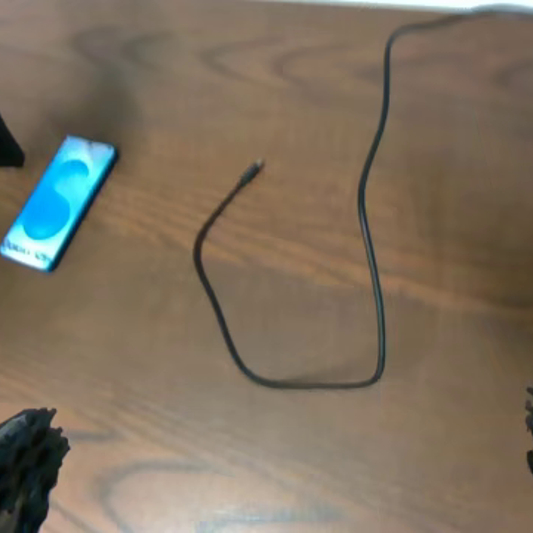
### What's your best estimate of how long the phone is? Use cm.
The overall length of the phone works out to 15.3 cm.

